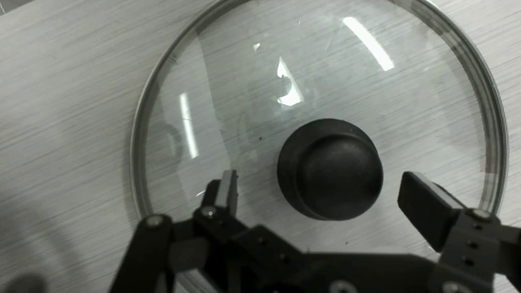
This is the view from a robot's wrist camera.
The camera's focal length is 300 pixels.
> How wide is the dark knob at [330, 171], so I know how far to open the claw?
approximately 64mm
